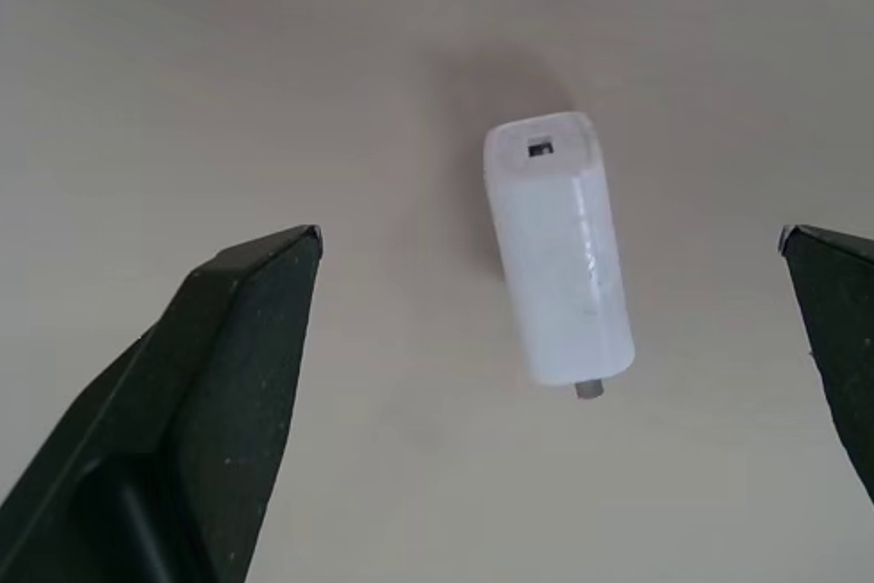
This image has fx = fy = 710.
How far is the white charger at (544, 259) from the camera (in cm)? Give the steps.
True size ≈ 2.3 cm
Opposite edges: (503, 267), (617, 247)
Size in the image = √((617 - 503)² + (267 - 247)²) = 116 px
Distance = focal length × true size / size in the image = 710 × 2.3 / 116 = 14.1 cm
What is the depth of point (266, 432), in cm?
7.9
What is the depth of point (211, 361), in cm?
6.6
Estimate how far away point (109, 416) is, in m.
0.061
